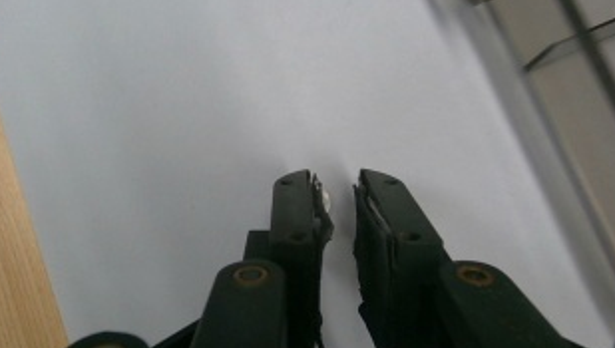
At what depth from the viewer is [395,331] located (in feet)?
0.25

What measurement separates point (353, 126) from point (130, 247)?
0.07 m

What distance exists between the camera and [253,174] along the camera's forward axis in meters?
0.12

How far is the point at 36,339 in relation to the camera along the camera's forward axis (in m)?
0.14

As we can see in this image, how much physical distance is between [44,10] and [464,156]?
0.14m

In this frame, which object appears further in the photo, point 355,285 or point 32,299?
point 32,299

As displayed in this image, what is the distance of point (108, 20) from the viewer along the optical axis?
134mm

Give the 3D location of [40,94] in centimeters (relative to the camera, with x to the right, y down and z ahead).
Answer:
(-8.3, -2.5, 13.2)

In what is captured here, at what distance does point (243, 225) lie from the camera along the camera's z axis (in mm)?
124

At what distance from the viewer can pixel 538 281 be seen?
4.58 inches

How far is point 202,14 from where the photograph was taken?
0.13 meters

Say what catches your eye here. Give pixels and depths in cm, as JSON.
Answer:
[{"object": "box wall", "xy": [594, 124], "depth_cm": 12.0}]

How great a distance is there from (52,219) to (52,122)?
0.098ft

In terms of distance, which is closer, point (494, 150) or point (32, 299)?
point (494, 150)

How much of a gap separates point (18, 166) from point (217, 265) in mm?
70

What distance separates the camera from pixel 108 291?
0.12m

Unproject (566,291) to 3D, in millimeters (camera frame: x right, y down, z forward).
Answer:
(69, 31, 115)
